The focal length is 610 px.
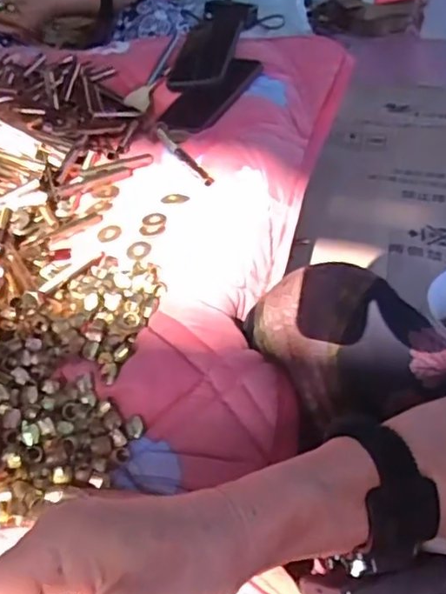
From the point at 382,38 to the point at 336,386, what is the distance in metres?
2.474

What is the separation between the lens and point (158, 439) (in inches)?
16.37

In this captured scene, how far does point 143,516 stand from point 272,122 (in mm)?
608

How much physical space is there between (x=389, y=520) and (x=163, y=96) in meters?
0.678

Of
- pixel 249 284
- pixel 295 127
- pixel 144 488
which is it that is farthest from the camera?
pixel 295 127

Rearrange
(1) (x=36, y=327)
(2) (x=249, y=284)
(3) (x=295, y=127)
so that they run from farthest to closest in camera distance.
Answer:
(3) (x=295, y=127)
(2) (x=249, y=284)
(1) (x=36, y=327)

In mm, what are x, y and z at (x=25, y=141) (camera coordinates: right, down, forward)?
(-226, -177, 690)

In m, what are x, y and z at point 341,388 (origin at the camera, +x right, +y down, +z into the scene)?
(0.081, 0.063, 0.425)

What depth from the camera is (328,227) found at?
141.0cm

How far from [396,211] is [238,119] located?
33.46 inches

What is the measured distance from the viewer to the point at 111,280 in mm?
525

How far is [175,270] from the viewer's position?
0.537 m

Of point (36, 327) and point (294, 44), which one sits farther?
point (294, 44)

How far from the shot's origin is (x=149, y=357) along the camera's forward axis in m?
0.447

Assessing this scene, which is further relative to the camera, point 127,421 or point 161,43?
point 161,43

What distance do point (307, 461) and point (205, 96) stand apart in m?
0.641

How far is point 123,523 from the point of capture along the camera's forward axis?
243 millimetres

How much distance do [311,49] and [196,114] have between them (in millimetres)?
242

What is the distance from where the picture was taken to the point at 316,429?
419 millimetres

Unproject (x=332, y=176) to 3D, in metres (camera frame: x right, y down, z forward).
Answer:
(0.274, -0.305, 1.572)

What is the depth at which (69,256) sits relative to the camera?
1.922 ft

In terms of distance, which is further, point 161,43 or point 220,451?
point 161,43

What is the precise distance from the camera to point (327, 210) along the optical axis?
1.449m
